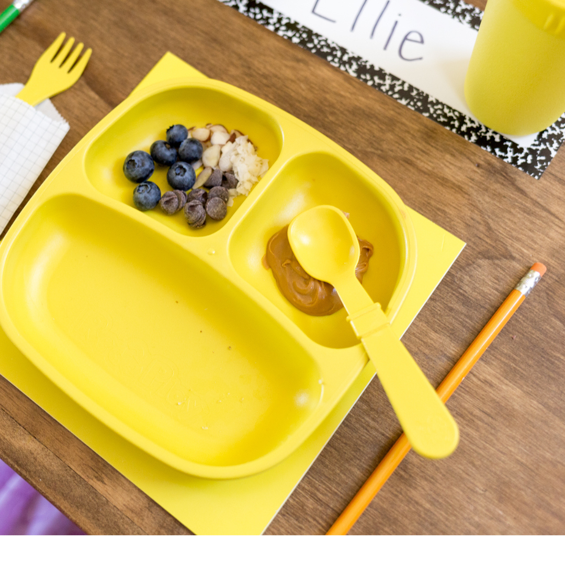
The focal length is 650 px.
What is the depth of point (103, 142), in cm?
34.9
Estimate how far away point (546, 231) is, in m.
0.355
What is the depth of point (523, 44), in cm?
30.1
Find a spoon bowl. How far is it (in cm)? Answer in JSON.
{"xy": [324, 243], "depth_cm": 33.7}
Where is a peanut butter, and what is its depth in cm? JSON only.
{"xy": [302, 282], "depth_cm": 34.0}
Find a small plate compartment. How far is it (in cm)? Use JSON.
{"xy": [156, 127], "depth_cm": 36.5}
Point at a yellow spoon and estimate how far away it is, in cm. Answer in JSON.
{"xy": [373, 329], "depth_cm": 31.0}
